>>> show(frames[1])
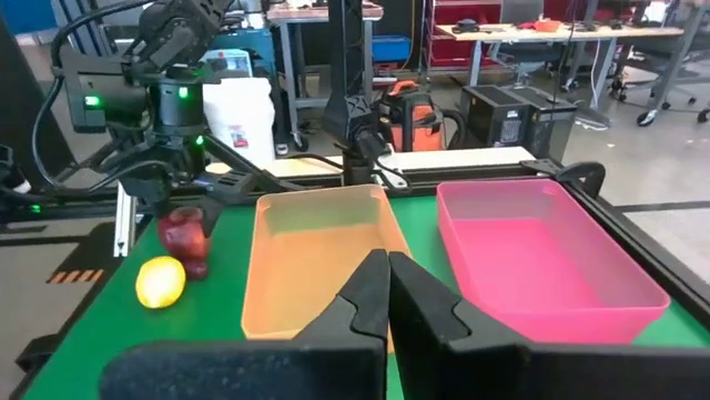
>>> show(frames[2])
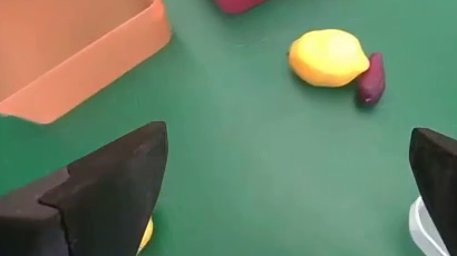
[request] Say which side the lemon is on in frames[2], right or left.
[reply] Right
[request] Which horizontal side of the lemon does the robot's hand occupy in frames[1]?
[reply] Right
